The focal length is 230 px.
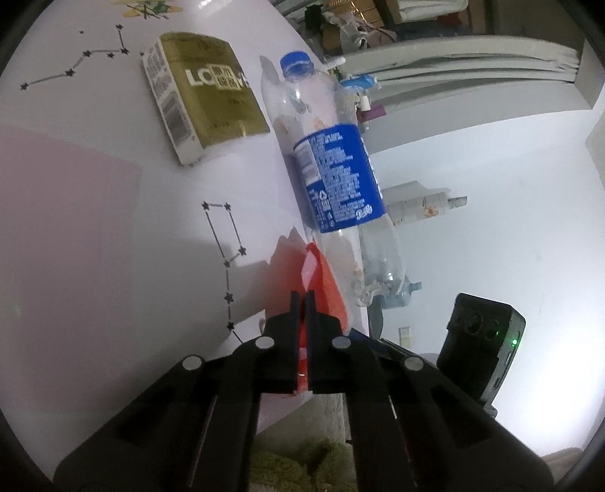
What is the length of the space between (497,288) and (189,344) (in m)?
1.948

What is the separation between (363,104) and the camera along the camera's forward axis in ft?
3.605

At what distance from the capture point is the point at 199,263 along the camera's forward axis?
0.320 ft

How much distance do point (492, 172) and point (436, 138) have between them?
0.732 m

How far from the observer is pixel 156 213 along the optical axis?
0.082m

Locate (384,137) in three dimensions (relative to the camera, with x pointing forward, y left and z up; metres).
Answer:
(1.306, -0.505, 0.647)

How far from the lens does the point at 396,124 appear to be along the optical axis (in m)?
1.272

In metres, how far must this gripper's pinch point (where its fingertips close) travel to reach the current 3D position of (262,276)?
0.028

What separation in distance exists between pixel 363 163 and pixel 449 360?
19.5cm

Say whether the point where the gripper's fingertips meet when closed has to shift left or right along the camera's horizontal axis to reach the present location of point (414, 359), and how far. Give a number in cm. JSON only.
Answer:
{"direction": "right", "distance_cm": 3.9}

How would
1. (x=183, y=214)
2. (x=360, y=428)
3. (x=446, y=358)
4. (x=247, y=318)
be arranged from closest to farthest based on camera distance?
(x=360, y=428) < (x=183, y=214) < (x=247, y=318) < (x=446, y=358)

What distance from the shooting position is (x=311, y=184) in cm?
18.1

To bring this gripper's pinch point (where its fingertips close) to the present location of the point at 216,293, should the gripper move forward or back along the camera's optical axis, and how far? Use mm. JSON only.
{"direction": "back", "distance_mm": 28}

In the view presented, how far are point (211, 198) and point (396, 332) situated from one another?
1.858m

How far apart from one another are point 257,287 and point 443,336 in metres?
1.855

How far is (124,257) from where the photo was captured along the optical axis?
66 mm

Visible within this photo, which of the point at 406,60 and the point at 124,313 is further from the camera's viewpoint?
the point at 406,60

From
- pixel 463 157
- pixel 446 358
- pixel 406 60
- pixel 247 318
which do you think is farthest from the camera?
pixel 463 157

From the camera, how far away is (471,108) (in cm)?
100.6

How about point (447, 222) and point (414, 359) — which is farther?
point (447, 222)

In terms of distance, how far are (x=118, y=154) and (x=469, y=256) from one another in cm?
188.5

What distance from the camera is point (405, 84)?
1.183 m

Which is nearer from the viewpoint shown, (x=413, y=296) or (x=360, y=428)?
(x=360, y=428)

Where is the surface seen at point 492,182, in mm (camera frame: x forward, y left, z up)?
(1354, -1489, 458)

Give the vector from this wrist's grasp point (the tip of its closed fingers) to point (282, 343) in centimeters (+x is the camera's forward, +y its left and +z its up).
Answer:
(-4.7, 0.8, -0.5)

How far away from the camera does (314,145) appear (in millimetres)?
168

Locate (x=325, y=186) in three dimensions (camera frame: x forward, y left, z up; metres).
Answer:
(0.175, -0.016, 0.041)
